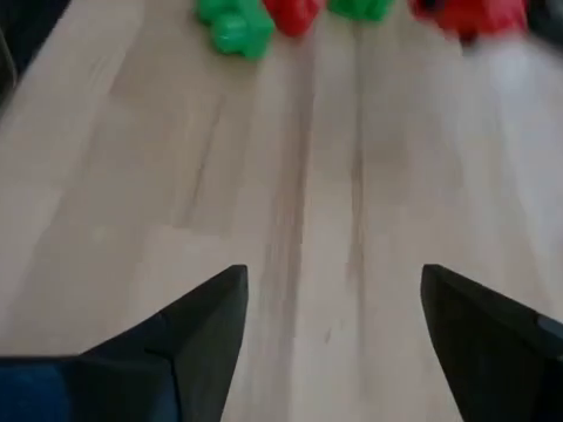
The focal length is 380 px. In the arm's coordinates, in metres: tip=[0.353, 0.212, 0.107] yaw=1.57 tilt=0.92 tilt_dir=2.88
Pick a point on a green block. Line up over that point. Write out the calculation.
Green block: at (238, 18)
Spot straight below the gripper: (246, 351)
Offset right in the picture: about -0.030 m
Offset up in the picture: about 0.228 m
Picture right, in the arm's axes = (cos(yaw), sin(yaw)) = (cos(1.57), sin(1.57)) = (0.001, 1.000)
Picture up, in the arm's axes = (-sin(yaw), cos(yaw)) = (-1.000, 0.001)
Move = offset right * picture right + offset up * picture up = -0.030 * (0.001, 1.000) + 0.228 * (-1.000, 0.001) = (-0.228, -0.030) m
Target = tip + move = (0.353, 0.212) + (-0.228, -0.030) = (0.125, 0.182) m
Distance to move = sqrt((-0.228)^2 + (-0.030)^2) = 0.230 m
Lined up before moving (within 0.02 m)? 0.230 >= 0.02, so no
